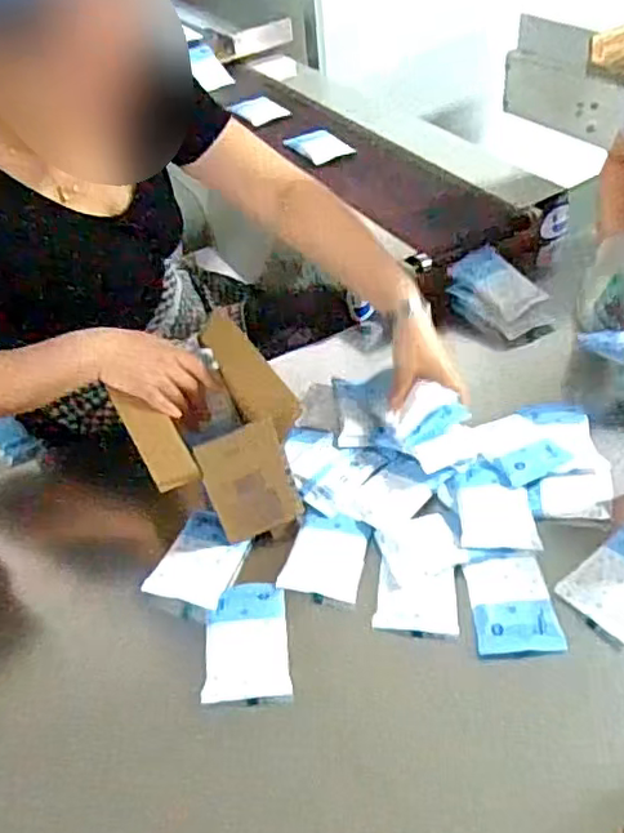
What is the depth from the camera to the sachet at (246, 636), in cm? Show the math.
Edges: (246, 582), (246, 703)
Physical size across the line of sight ≈ 12.6 cm
Apparent size = 703 − 582 = 121 px
Focal length ≈ 740 px
Depth = focal length × physical size ÷ apparent size = 740 × 12.6 ÷ 121 = 77.1 cm
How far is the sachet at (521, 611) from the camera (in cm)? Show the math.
Edges: (515, 551), (515, 656)
Physical size across the line of sight ≈ 11.0 cm
Apparent size = 656 − 551 = 105 px
Depth = focal length × physical size ÷ apparent size = 740 × 11.0 ÷ 105 = 77.5 cm
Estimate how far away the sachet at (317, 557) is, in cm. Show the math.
Edges: (338, 515), (319, 596)
Physical size across the line of sight ≈ 9.6 cm
Apparent size = √((338 − 319)² + (596 − 515)²) = 83 px
Depth = focal length × physical size ÷ apparent size = 740 × 9.6 ÷ 83 = 85.6 cm
